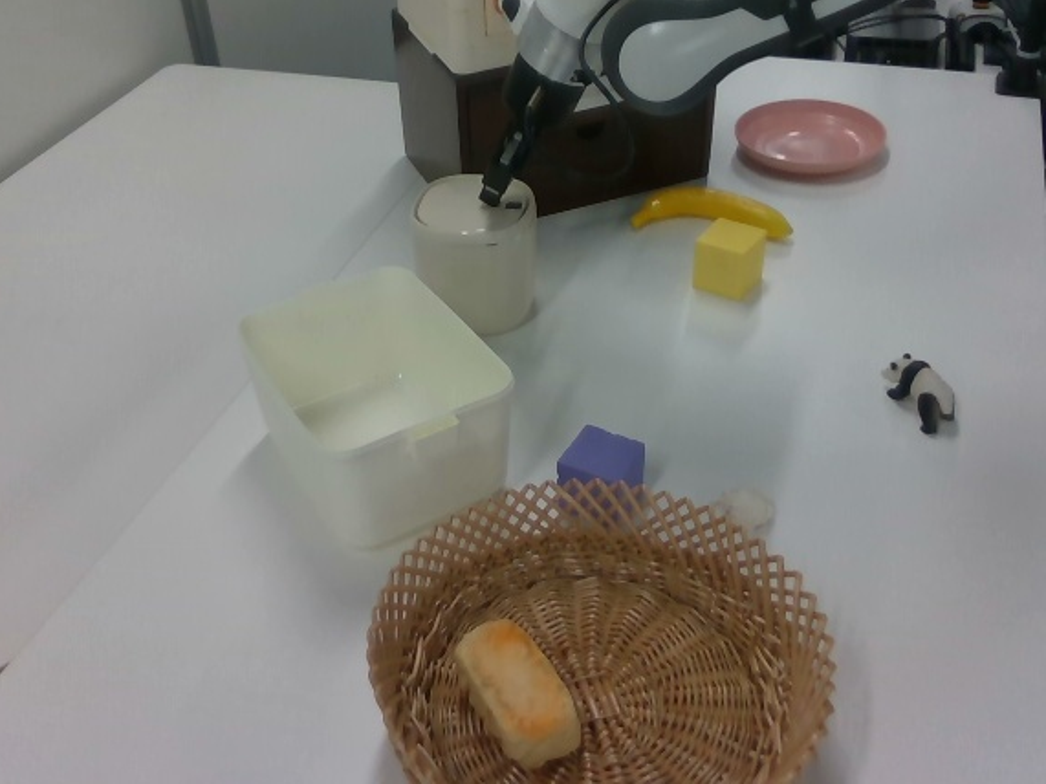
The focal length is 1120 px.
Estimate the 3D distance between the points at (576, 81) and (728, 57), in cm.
18.4
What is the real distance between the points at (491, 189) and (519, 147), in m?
0.078
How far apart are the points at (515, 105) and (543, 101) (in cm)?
2.9
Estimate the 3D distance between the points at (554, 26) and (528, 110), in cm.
9.2
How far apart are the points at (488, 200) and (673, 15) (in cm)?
33.6
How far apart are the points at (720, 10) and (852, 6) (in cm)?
9.8
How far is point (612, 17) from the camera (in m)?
1.000
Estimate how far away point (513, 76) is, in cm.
107.2
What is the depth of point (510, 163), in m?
1.087
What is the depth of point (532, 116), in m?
1.076
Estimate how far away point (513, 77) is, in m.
1.072
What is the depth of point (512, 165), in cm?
108.7
